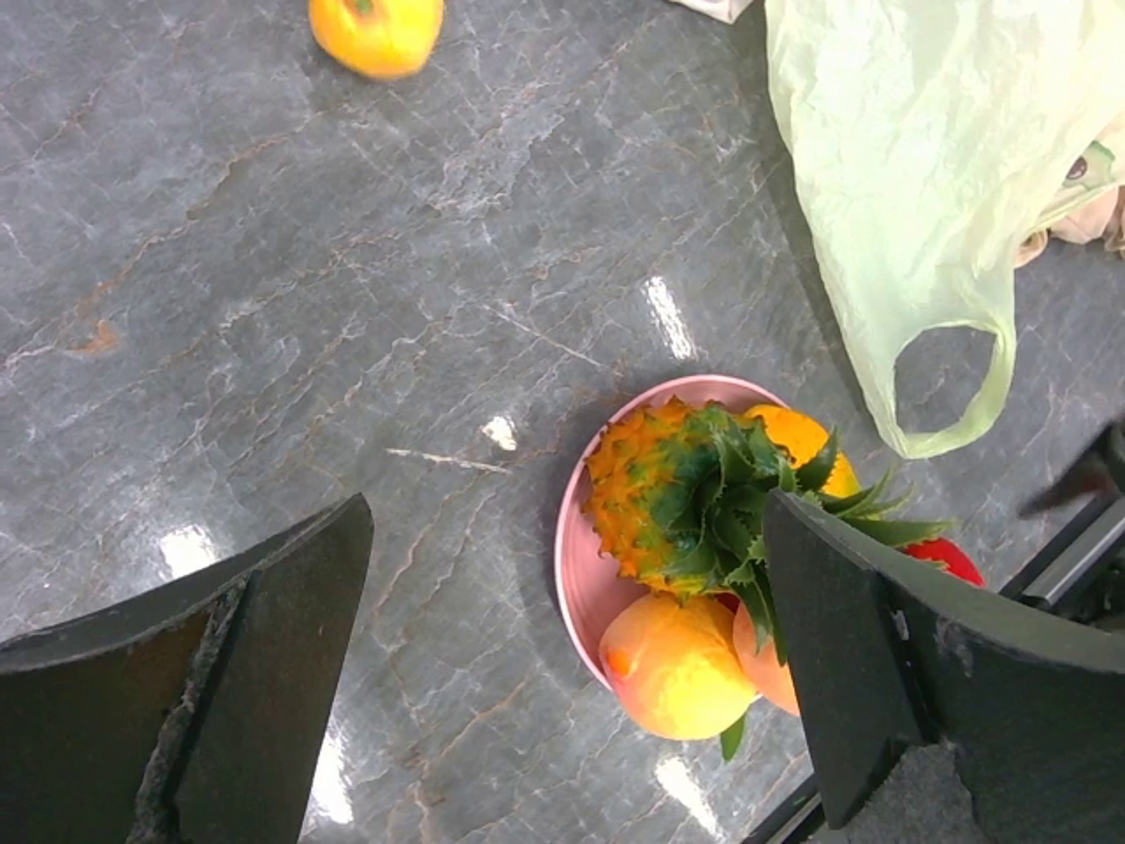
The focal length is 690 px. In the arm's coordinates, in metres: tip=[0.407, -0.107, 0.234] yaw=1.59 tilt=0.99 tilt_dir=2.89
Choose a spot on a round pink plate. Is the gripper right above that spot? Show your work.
Round pink plate: pixel (577, 572)
Where the gripper would land: (406, 483)
Offset right in the picture ~ 0.094 m
Offset up in the picture ~ -0.050 m
Picture right, in the arm's axes = (cos(yaw), sin(yaw)) = (cos(1.59), sin(1.59)) = (-0.019, 1.000)
Picture up, in the arm's axes = (-sin(yaw), cos(yaw)) = (-1.000, -0.019)
Move = offset right * picture right + offset up * picture up = 0.094 * (-0.019, 1.000) + (-0.050) * (-1.000, -0.019) = (0.048, 0.095) m
New position = tip + move = (0.407, -0.107) + (0.048, 0.095) = (0.455, -0.012) m
Distance to move = sqrt(0.048**2 + 0.095**2) = 0.106 m
Lined up (within 0.02 m)? 0.106 >= 0.02, so no
